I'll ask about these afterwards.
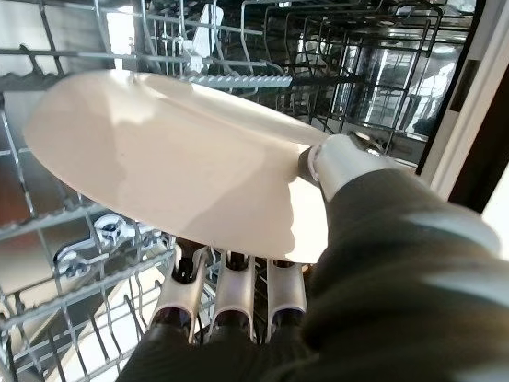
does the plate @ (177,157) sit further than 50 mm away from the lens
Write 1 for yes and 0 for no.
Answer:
1
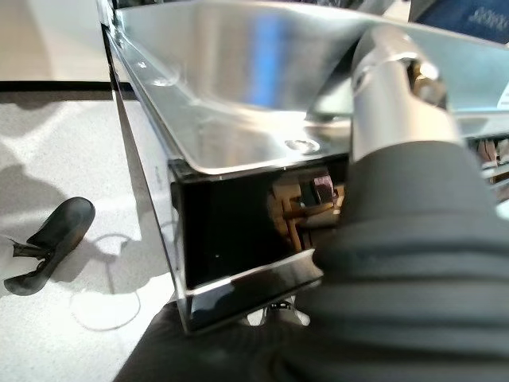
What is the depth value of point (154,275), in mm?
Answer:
~479 mm.
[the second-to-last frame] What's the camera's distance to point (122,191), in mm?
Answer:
~109 mm.
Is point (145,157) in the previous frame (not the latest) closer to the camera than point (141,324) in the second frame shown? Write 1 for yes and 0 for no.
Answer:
1
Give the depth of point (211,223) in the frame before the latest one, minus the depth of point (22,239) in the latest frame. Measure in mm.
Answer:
-296 mm.
